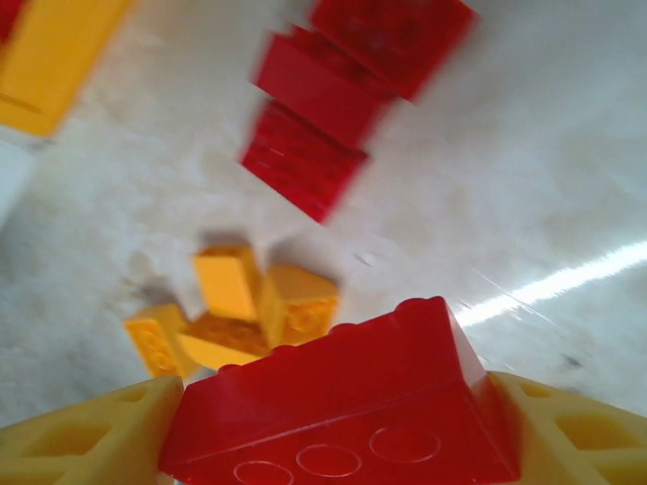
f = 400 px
camera proximity the point at (278, 299) vs the point at (324, 154) = The point at (324, 154)
real distance the point at (558, 212) to the point at (274, 336) = 13.6 cm
point-to-point distance the point at (324, 154)–the point at (278, 299) = 7.2 cm
the point at (274, 336) or the point at (331, 418) nearer camera = The point at (331, 418)
range to the point at (558, 212) = 15.4 cm
the point at (233, 133) distance from lens = 19.4 cm
range to the point at (465, 320) = 18.7 cm
point-to-point distance the point at (465, 320)–the point at (331, 418) = 13.9 cm
